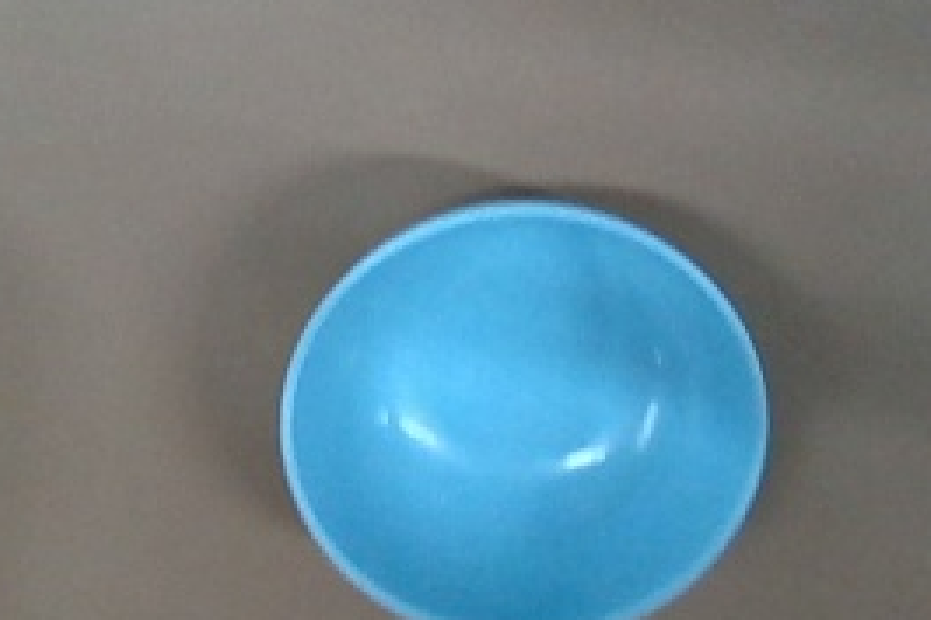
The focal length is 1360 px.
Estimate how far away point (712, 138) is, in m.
0.405
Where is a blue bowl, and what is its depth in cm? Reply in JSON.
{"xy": [523, 429], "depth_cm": 42.2}
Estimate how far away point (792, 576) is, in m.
0.451
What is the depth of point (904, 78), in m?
0.395
